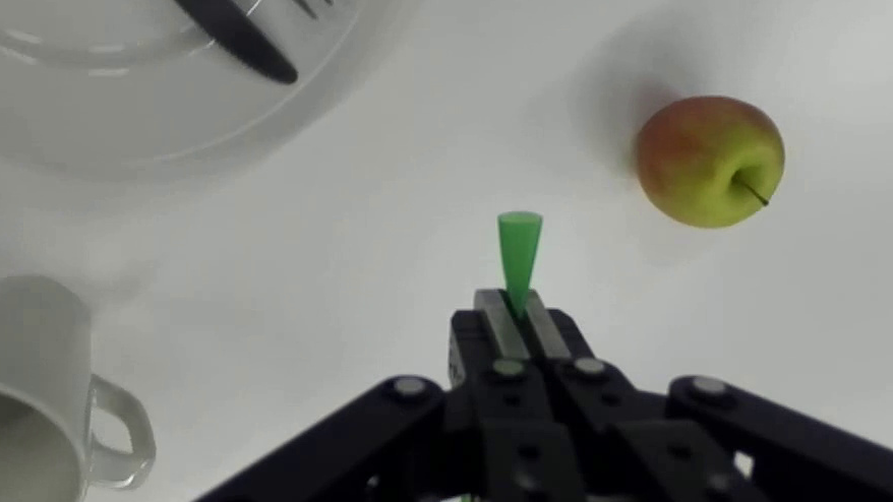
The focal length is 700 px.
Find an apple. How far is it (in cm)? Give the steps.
Location: (709, 143)
Opposite edges: (709, 97), (709, 227)
Apparent span = 227 - 97 = 130 px
True span ≈ 6.5 cm
Distance = focal length · true span / apparent span = 700 · 6.5 / 130 = 35.0 cm
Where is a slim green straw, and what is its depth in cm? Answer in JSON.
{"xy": [519, 245], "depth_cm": 15.5}
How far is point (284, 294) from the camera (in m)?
0.388
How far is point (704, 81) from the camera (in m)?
0.387
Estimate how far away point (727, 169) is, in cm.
33.5
